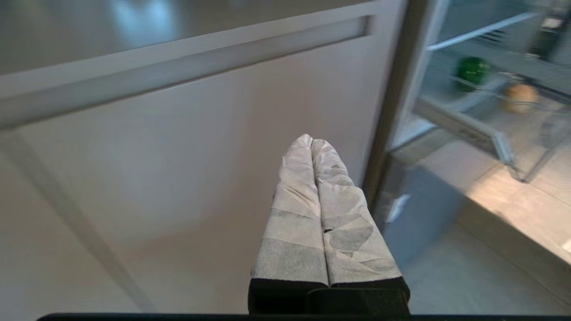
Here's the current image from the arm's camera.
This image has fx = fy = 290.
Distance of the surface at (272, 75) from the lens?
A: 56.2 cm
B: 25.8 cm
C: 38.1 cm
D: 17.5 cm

C: 38.1 cm

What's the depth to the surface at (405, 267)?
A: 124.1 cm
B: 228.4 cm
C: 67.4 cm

A: 124.1 cm

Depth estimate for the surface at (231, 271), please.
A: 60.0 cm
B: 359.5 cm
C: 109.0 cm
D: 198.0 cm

A: 60.0 cm

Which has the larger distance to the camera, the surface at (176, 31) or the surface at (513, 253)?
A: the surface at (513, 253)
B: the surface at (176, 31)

A: the surface at (513, 253)

